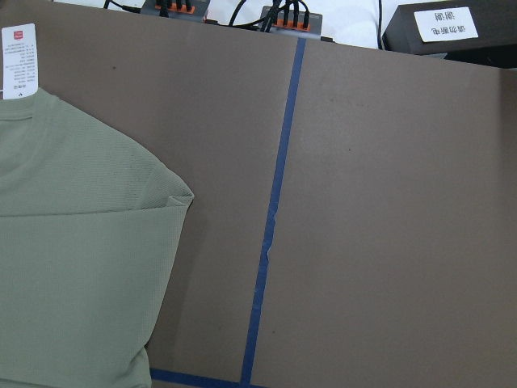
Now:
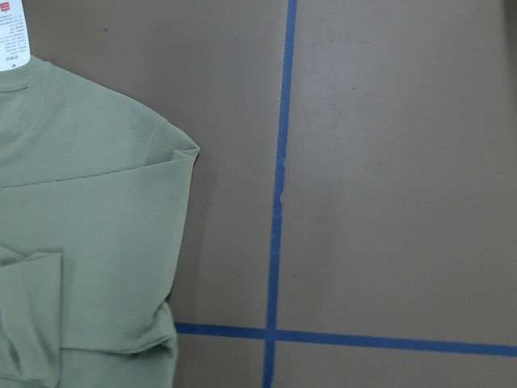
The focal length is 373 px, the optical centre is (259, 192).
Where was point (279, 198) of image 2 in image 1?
[267, 252]
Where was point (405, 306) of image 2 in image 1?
[380, 373]
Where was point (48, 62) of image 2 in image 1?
[54, 96]
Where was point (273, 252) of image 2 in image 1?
[255, 306]
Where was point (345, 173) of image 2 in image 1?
[333, 233]
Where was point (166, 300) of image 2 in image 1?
[144, 347]
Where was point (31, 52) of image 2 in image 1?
[38, 83]
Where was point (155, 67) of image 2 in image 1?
[159, 110]
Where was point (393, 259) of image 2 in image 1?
[371, 324]
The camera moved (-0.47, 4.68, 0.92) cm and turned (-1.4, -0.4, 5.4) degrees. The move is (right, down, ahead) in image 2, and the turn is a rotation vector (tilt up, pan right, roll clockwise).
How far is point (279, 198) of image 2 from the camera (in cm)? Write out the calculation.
Match in image 1: (267, 252)
Lens distortion: small
Without the rotation = (267, 252) rotated by (1.4, 0.4, -5.4) degrees = (275, 242)
Disparity in y = 242 - 198 = 44 px
Pixels from centre = 242 - 192 = 50 px
Depth = (focal length * move down - pixels from centre * move ahead) / disparity = (373 * 4.68 - 50 * 0.92) / 44 = (1745.64 - 46) / 44 = 1699.64 / 44 = 38.6 cm
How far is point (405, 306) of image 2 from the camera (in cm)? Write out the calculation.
Match in image 1: (380, 373)
Lens distortion: small
Without the rotation = (380, 373) rotated by (1.4, 0.4, -5.4) degrees = (397, 350)
Disparity in y = 350 - 306 = 44 px
Pixels from centre = 350 - 192 = 158 px
Depth = (focal length * move down - pixels from centre * move ahead) / disparity = (373 * 4.68 - 158 * 0.92) / 44 = (1745.64 - 145.36) / 44 = 1600.28 / 44 = 36.4 cm
